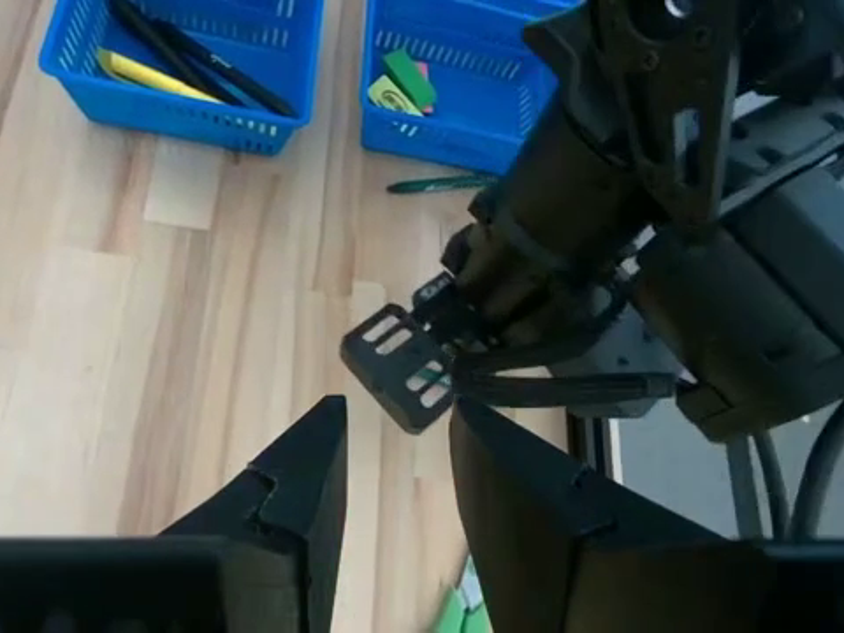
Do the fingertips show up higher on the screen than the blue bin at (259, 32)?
No.
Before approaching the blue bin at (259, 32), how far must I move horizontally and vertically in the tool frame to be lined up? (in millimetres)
The in-plane displacement from the gripper axis to the blue bin at (259, 32) amounts to 76 mm to the left and 105 mm up.
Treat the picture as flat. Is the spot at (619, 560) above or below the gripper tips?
The spot at (619, 560) appears below the gripper tips in the picture.
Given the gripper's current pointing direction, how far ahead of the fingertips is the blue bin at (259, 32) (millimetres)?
Still 357 mm.
